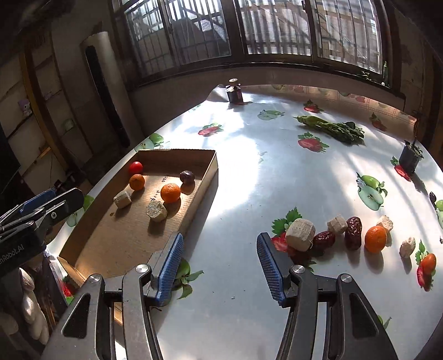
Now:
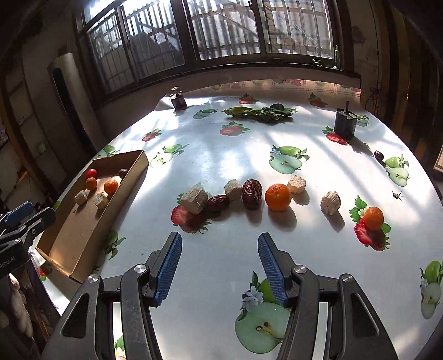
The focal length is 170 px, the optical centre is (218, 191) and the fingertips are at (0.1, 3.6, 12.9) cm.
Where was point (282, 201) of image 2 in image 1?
[381, 246]
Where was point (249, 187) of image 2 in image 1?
[353, 226]
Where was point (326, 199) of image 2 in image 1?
[407, 244]
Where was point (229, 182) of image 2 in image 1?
[337, 218]
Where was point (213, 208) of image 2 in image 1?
[320, 247]
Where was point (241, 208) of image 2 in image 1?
[342, 247]
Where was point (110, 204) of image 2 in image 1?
[182, 222]
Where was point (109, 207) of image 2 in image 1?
[182, 226]
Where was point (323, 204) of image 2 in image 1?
[402, 248]
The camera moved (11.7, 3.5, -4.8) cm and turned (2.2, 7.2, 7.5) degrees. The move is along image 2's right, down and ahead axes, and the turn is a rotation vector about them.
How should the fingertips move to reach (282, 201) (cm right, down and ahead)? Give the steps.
In image 1: (381, 246)
Lens distortion: too large to triangulate
Estimated depth ≈ 20.3 cm
Right of the camera ≈ 8.0 cm
Down from the camera ≈ 1.3 cm
From the fingertips = (right, down, depth) - fingertips = (8.0, 1.3, 20.3) - (0.1, 3.6, 12.9) = (7.9, -2.3, 7.4) cm
Between the fingers? no
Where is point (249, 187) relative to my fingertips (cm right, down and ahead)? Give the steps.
In image 1: (353, 226)
Lens distortion: too large to triangulate
Estimated depth ≈ 22.7 cm
Right of the camera = (x - centre x) * depth / focal length = (249 - 218) * 22.7 / 170 = 4.1 cm
Down from the camera = (y - centre y) * depth / focal length = (187 - 191) * 22.7 / 170 = -0.5 cm
From the fingertips = (right, down, depth) - fingertips = (4.1, -0.5, 22.7) - (0.1, 3.6, 12.9) = (4.0, -4.1, 9.8) cm
Between the fingers? no
